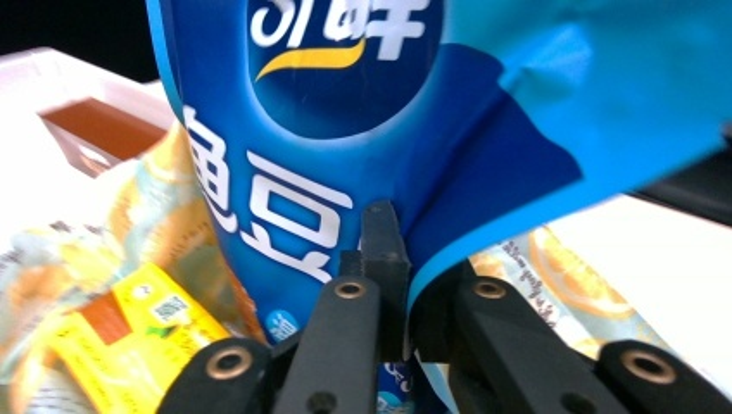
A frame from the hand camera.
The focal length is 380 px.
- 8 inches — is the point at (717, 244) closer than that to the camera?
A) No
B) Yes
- A
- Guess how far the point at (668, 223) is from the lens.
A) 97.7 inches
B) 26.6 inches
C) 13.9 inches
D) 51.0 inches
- C
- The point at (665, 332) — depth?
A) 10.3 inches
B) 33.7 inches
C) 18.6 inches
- A
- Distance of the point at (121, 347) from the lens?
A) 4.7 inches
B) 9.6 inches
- A
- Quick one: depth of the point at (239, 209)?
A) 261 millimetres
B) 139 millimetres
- B
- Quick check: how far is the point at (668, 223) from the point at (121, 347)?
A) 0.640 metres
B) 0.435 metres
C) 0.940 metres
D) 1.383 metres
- B
